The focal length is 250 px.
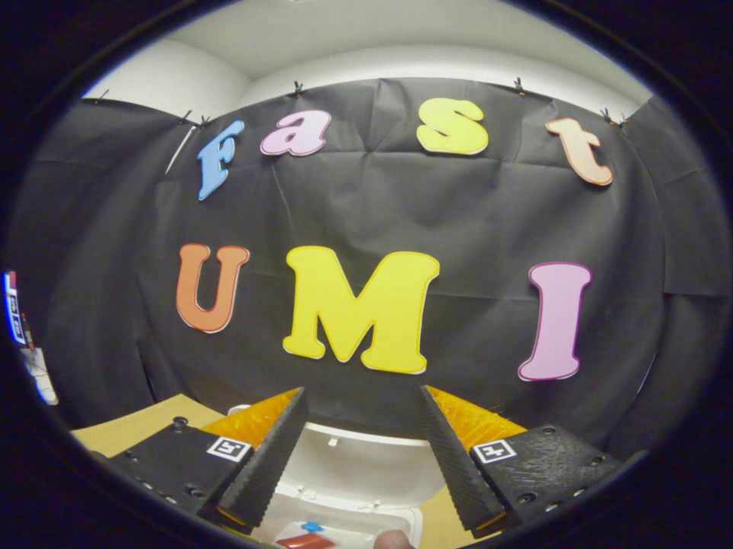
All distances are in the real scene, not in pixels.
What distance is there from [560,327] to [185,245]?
1095mm

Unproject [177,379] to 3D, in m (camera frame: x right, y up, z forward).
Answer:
(-0.738, -0.449, 0.642)

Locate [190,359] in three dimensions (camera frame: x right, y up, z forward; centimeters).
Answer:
(-60.2, -31.9, 62.0)

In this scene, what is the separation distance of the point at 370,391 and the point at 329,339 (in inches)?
6.66

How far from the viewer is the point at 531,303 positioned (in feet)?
1.387

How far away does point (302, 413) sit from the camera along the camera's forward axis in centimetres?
12.2

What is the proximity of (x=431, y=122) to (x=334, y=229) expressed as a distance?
43.2 centimetres

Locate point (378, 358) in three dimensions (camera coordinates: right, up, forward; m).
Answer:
(0.025, -0.206, 0.499)

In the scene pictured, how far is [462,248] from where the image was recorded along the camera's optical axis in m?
0.479

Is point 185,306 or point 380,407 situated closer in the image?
point 380,407

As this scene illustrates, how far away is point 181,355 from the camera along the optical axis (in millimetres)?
630

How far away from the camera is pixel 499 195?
0.468m

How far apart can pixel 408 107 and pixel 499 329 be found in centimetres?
70.6

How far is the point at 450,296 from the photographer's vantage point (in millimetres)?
473

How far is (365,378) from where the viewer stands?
506 mm

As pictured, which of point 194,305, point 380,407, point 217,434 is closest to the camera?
point 217,434

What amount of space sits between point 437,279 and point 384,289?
113 mm

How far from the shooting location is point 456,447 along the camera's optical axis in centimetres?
6.8

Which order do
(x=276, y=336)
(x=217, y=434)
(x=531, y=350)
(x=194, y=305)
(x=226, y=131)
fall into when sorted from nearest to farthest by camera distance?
(x=217, y=434) → (x=531, y=350) → (x=276, y=336) → (x=194, y=305) → (x=226, y=131)

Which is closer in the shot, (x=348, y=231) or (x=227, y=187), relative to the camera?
(x=348, y=231)

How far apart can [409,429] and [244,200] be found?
2.695 feet

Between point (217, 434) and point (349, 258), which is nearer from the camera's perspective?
point (217, 434)

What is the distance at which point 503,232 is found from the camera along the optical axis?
46.0 centimetres
